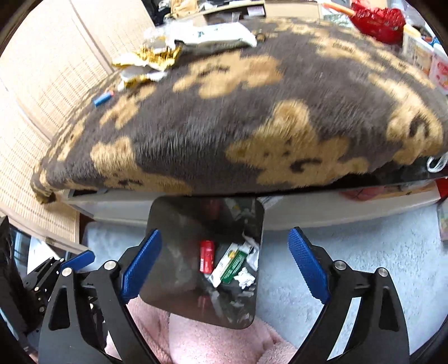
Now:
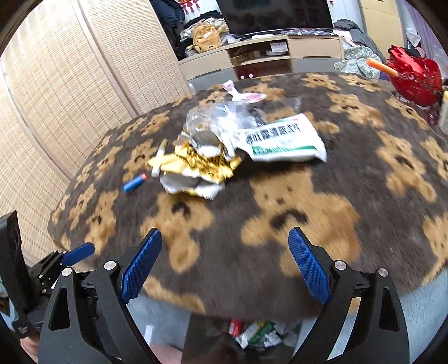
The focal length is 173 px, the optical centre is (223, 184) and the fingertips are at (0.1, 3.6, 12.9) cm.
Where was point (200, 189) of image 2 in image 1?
[149, 75]
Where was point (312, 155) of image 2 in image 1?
[239, 39]
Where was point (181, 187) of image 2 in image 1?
[134, 75]
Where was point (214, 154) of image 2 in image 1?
[162, 51]
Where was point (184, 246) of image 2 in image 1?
[129, 111]
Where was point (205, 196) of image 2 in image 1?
[151, 79]
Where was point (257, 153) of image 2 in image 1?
[191, 41]
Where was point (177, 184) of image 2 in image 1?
[132, 74]
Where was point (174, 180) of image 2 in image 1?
[129, 72]
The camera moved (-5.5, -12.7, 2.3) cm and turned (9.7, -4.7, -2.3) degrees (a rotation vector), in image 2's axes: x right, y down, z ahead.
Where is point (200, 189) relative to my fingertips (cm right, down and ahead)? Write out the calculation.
In image 1: (149, 75)
Lens distortion: too large to triangulate
Estimated depth ~ 19.7 cm
Right of the camera = (x - centre x) * depth / focal length = (200 - 223) * 19.7 / 173 = -2.6 cm
Down from the camera = (y - centre y) * depth / focal length = (189 - 184) * 19.7 / 173 = 0.6 cm
From the fingertips = (right, down, depth) - fingertips = (-2.6, 0.6, 19.7) - (0.1, 3.6, 12.9) = (-2.7, -3.0, 6.8) cm
Is that point where the fingertips would close? no
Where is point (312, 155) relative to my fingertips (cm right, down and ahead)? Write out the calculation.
In image 1: (239, 39)
Lens distortion: too large to triangulate
Estimated depth ~ 17.4 cm
Right of the camera ~ 10.0 cm
Down from the camera ~ -3.3 cm
From the fingertips = (right, down, depth) - fingertips = (10.0, -3.3, 17.4) - (0.1, 3.6, 12.9) = (9.9, -6.9, 4.5) cm
Is that point where the fingertips would close? no
